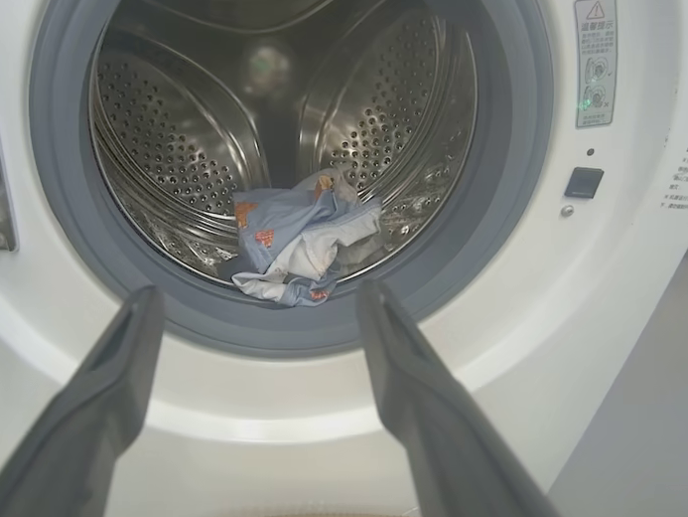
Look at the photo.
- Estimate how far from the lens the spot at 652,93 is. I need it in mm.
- 313 mm.
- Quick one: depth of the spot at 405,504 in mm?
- 483 mm.
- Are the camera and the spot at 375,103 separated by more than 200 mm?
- Yes.
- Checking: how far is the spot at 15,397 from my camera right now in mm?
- 333 mm.
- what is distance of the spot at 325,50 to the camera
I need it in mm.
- 558 mm.
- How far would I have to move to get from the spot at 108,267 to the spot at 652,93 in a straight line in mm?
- 365 mm.
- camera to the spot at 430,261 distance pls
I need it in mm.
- 387 mm.
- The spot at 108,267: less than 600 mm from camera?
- Yes.
